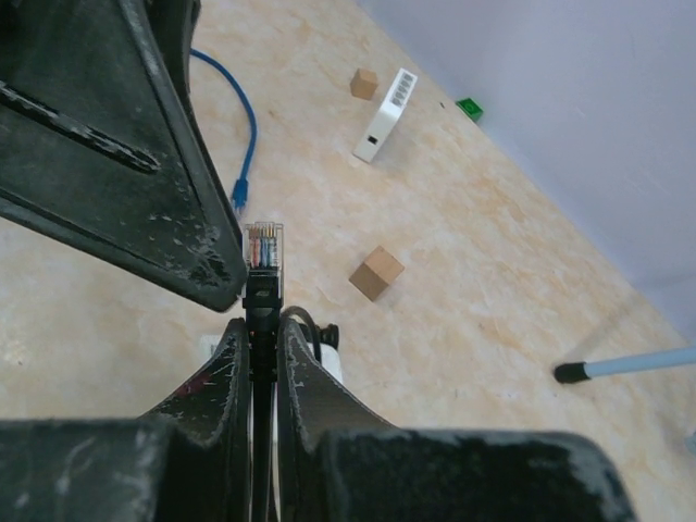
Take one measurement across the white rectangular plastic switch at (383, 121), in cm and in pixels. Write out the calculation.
Real span ≈ 11.4 cm
Edge pixels: (362, 159), (411, 73)
Span in pixels = √((411 − 362)² + (159 − 73)²) = 99 px
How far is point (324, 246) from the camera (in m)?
0.433
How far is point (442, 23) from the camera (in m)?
0.685
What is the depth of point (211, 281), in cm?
11.1
